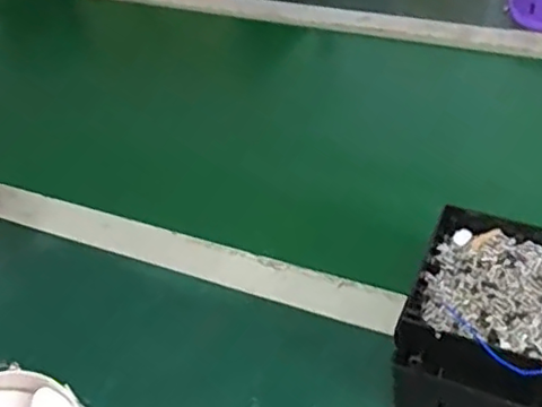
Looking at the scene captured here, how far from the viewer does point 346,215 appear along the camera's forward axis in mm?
1164

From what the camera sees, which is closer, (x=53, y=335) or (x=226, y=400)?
(x=226, y=400)

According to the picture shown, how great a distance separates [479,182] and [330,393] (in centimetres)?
62.9

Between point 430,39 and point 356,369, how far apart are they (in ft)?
1.608

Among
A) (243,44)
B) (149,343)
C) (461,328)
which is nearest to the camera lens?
(461,328)

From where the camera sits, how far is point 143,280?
1.955ft

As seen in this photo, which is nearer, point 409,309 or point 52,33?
point 409,309

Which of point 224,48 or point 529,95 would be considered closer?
point 529,95

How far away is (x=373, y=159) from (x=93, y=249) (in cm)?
58.5

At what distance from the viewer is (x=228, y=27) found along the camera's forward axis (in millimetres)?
1065

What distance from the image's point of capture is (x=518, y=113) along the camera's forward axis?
952 mm

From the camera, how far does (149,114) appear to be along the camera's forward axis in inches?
52.84

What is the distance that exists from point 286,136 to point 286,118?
0.034 meters

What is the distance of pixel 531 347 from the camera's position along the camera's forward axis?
43.0 centimetres

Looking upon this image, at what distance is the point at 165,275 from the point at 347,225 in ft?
1.998

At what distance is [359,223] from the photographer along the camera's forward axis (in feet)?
3.779

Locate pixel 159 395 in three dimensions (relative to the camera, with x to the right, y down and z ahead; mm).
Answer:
(-81, 138, 517)

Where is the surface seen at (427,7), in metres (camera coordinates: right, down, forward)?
(0.244, -0.304, 0.993)

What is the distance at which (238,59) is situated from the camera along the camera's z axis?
1.112 meters

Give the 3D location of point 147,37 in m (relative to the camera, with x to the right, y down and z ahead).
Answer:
(-0.238, -0.320, 1.262)

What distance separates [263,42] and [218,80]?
0.481 feet

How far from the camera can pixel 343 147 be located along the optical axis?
111.5 cm

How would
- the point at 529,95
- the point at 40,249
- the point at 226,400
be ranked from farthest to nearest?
1. the point at 529,95
2. the point at 40,249
3. the point at 226,400
